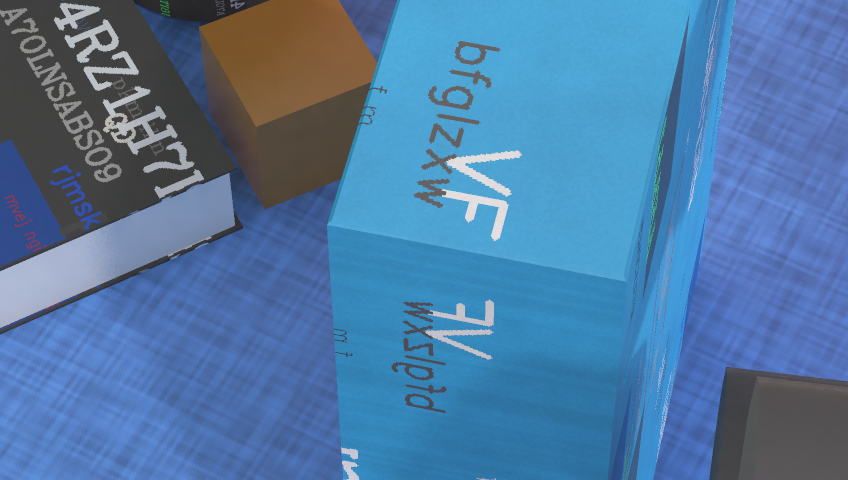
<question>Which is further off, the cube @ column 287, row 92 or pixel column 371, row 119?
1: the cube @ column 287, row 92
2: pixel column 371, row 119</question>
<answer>1</answer>
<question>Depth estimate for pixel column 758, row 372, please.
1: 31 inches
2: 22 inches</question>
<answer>2</answer>
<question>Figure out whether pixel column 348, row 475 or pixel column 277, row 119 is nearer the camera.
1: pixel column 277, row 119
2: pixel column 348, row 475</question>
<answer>2</answer>
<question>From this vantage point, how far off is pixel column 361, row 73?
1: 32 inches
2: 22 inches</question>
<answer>1</answer>
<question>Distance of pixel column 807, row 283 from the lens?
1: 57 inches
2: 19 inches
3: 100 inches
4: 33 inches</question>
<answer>4</answer>
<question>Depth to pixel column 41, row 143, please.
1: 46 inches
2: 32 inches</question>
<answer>2</answer>
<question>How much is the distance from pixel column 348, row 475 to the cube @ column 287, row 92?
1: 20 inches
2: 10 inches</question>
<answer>2</answer>
